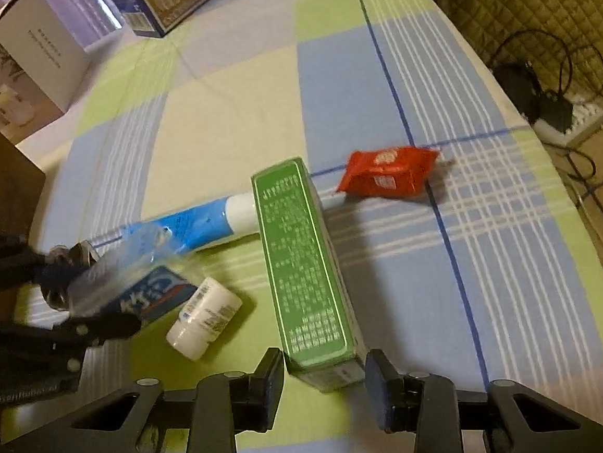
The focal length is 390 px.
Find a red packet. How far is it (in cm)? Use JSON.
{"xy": [388, 173], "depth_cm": 22.5}
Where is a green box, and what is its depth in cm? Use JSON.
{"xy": [307, 264], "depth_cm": 15.7}
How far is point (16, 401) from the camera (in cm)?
12.9
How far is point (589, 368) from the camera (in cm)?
17.1
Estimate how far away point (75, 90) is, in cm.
44.7
